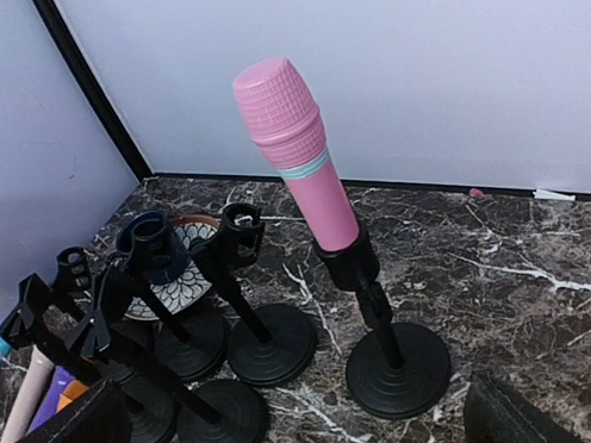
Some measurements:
Input: Judging by depth only, is point [328, 142] nearer to the viewer than point [570, 72]? Yes or no?
Output: no
Input: Depth comparison between point [492, 42] and point [312, 118]: which is farther?
Output: point [492, 42]
Input: Has point [252, 41] got more than 100 centimetres of space between it and the camera? Yes or no?
Output: no
Input: What's the camera's distance to point [439, 49]? Round it.
Output: ~45 centimetres
Input: Say the depth of point [403, 381]. Round it.
Output: ~38 centimetres
Input: Q: distance between point [328, 142] and point [439, 49]? Round it.
Output: ~24 centimetres
